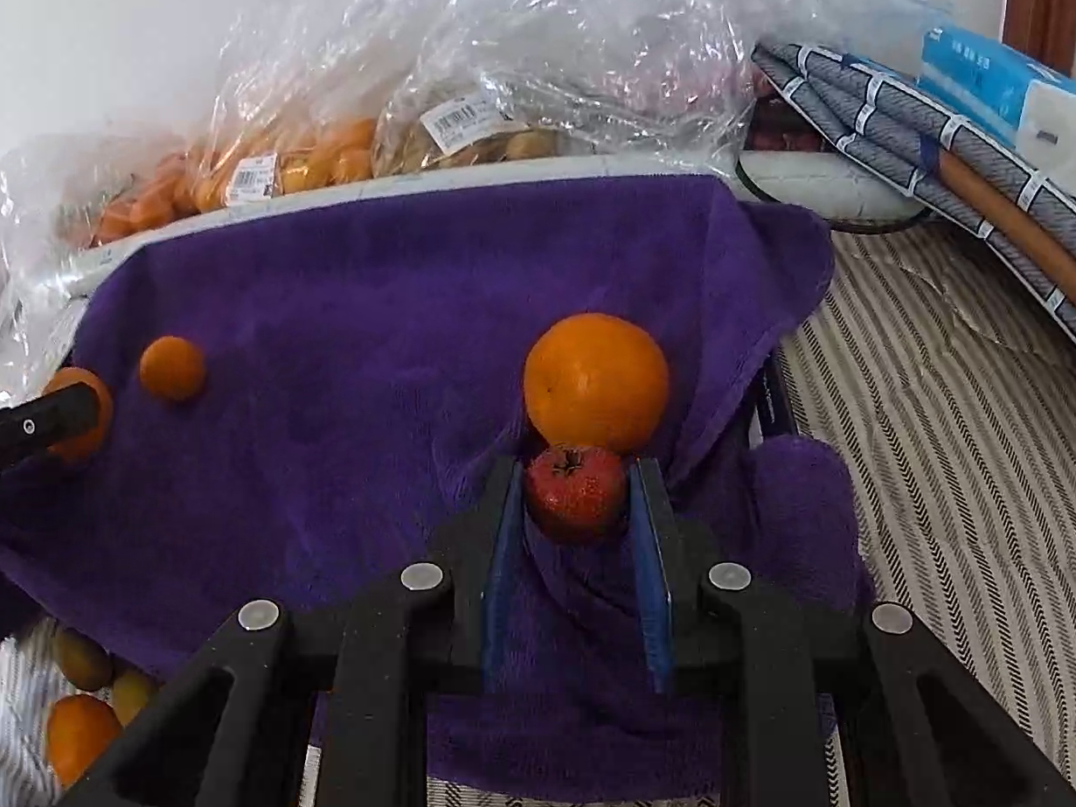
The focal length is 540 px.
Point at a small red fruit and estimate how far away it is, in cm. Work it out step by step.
Position in the image: (576, 490)
Edge pixels: (576, 447), (576, 544)
Span in the image = 544 - 447 = 97 px
Actual span: about 2.1 cm
Depth = focal length * actual span / span in the image = 540 * 2.1 / 97 = 11.7 cm
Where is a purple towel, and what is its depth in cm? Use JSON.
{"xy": [368, 336], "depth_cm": 20.7}
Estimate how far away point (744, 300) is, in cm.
16.2
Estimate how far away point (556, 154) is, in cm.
26.1
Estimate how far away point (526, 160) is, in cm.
25.9
